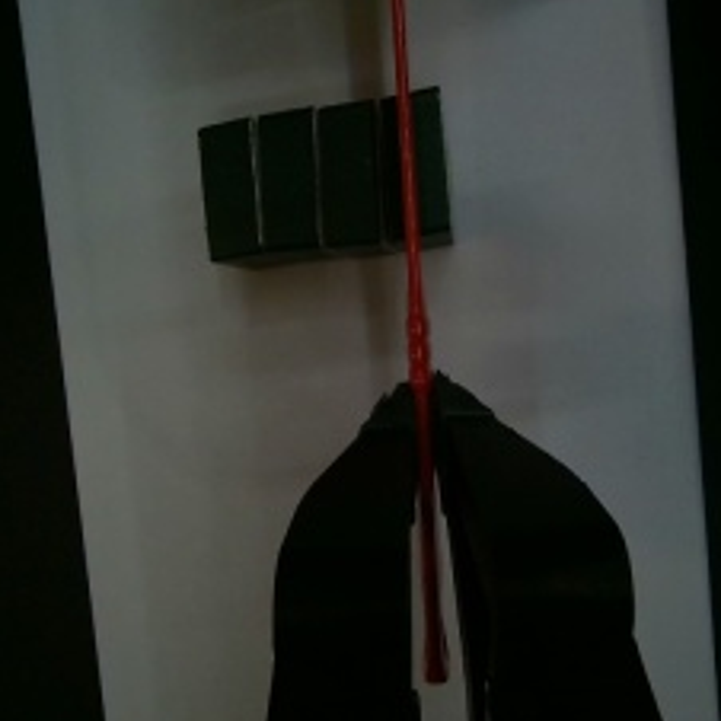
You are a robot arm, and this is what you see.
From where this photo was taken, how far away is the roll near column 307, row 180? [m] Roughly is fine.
0.17 metres

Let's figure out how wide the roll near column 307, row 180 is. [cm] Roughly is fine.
2 centimetres

